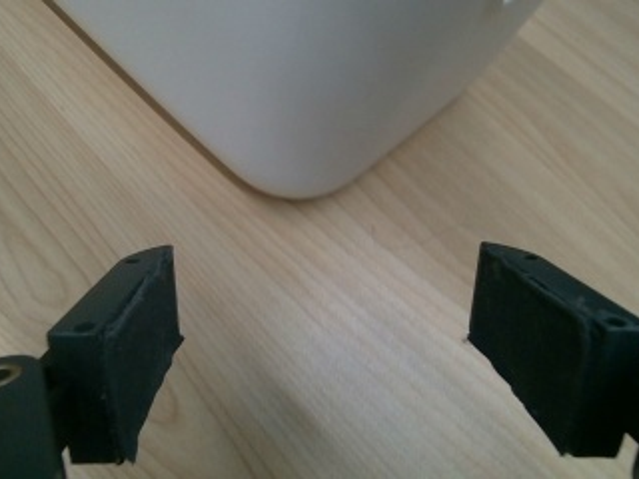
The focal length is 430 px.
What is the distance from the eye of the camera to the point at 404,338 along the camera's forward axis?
161mm

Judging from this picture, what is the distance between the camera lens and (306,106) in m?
0.122

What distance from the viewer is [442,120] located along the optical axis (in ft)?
0.740

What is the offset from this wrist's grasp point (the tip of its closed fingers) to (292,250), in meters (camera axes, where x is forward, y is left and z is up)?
(0.051, 0.011, 0.005)

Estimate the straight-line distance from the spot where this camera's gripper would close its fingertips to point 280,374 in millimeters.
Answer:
47

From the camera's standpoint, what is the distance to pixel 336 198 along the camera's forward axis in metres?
0.181

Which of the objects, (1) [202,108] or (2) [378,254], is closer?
(1) [202,108]

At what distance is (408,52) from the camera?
107 mm

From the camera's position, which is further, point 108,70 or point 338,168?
point 108,70

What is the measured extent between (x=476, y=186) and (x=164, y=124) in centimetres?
14.3

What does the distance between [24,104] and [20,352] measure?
0.313 feet

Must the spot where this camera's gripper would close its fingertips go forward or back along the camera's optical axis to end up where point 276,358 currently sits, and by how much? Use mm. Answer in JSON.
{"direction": "forward", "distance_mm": 30}

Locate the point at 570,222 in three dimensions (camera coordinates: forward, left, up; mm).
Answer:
(219, -121, 8)

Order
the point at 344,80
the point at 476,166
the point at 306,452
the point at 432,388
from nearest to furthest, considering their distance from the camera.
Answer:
the point at 344,80, the point at 306,452, the point at 432,388, the point at 476,166

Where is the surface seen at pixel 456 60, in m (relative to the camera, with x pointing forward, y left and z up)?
(0.136, -0.042, 0.055)

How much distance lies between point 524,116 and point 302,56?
7.26 inches

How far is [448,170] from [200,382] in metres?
0.147

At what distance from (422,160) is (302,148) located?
88 millimetres

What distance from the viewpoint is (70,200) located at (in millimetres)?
145

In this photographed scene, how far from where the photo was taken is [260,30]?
10.8 centimetres

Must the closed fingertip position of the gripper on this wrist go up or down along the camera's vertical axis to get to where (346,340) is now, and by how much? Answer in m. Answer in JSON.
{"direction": "down", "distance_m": 0.027}

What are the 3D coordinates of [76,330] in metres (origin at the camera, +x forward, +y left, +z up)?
(0.062, 0.036, -0.014)

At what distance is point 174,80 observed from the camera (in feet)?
0.479

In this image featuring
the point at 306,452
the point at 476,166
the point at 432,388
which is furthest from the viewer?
the point at 476,166

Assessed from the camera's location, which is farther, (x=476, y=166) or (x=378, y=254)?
(x=476, y=166)

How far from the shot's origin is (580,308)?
72mm

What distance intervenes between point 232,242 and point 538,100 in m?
0.206
